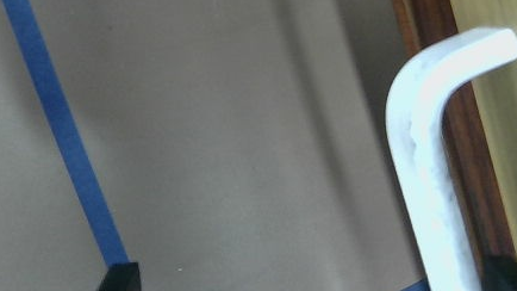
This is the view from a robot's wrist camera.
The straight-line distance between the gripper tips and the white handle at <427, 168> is 4.8 cm.
